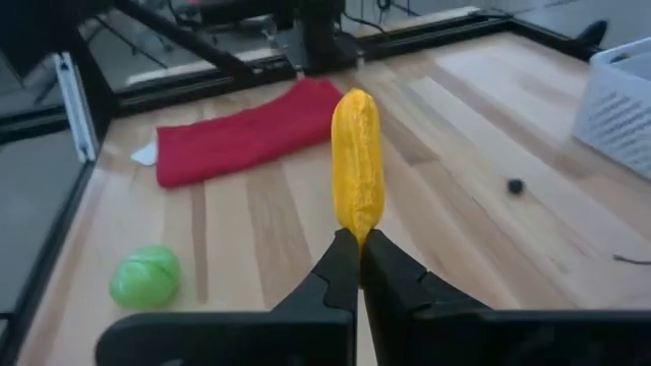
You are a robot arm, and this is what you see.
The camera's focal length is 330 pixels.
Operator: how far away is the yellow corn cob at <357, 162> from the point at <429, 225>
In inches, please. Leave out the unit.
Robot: 8.5
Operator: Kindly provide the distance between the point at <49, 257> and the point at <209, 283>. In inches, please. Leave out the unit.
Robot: 6.7
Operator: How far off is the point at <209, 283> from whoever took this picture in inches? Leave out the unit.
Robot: 10.8
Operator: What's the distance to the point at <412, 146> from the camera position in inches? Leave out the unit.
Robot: 15.2
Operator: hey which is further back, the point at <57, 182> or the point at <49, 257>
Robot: point at <57, 182>
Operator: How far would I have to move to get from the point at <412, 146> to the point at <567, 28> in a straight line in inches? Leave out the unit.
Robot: 16.3
